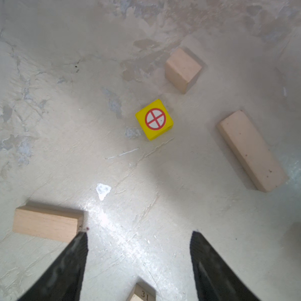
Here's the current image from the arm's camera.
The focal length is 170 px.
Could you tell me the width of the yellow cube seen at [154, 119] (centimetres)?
~2.9cm

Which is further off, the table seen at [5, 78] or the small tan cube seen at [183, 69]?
the table

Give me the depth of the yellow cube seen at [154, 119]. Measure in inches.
~6.7in

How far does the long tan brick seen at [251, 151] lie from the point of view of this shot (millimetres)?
~160mm

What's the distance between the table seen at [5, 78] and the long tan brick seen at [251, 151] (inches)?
~11.7in

